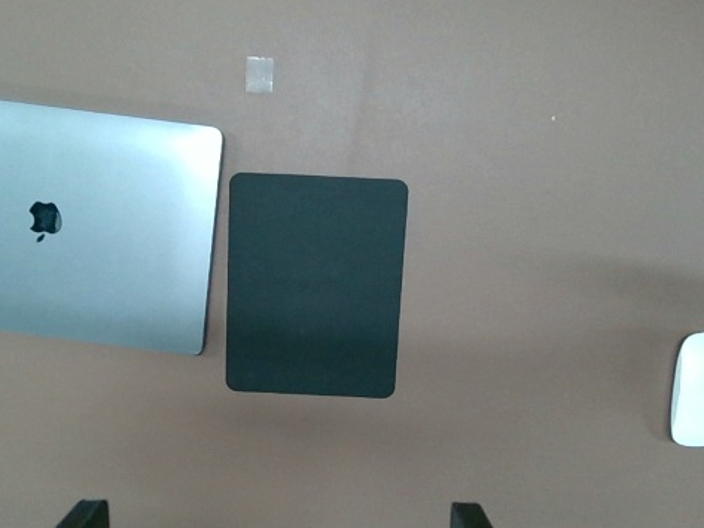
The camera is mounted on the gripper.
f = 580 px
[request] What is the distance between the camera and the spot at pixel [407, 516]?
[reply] 56.8 centimeters
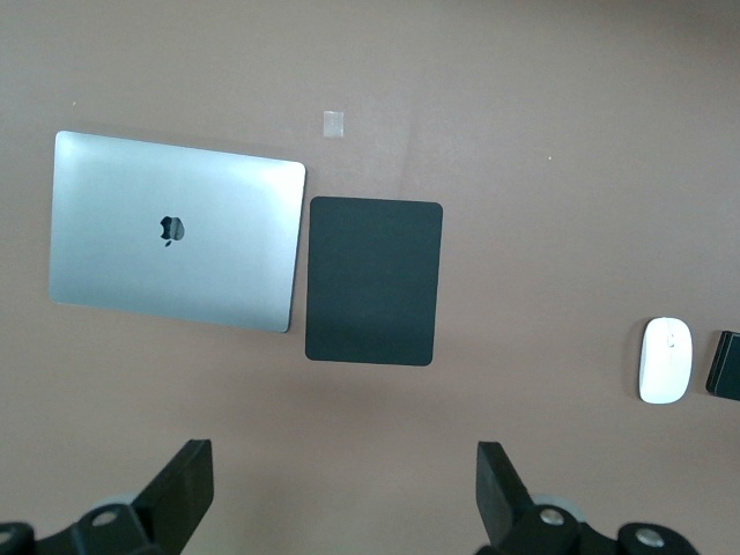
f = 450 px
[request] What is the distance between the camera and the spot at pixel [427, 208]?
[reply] 55.2 centimeters
